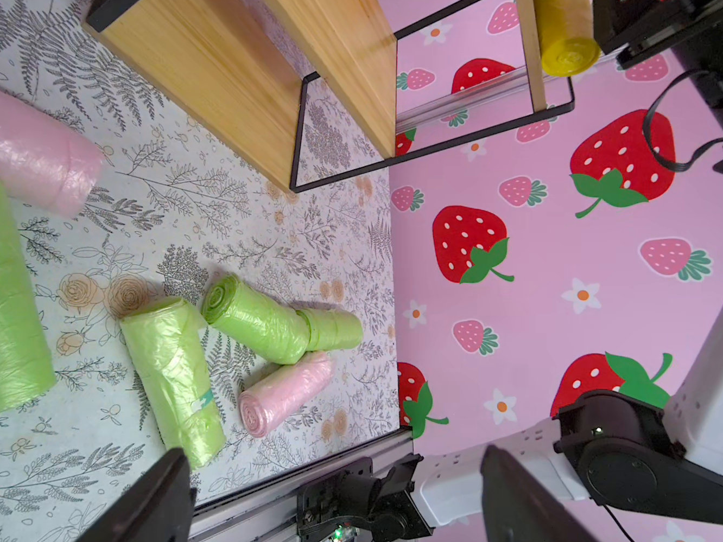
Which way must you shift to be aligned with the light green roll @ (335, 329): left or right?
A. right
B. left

B

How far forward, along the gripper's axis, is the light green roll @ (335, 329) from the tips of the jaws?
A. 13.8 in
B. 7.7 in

A

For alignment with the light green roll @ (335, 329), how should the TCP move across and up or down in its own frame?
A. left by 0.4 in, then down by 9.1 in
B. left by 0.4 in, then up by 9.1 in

A

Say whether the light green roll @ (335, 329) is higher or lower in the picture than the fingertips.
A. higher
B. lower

A

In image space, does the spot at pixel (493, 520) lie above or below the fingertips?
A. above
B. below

B

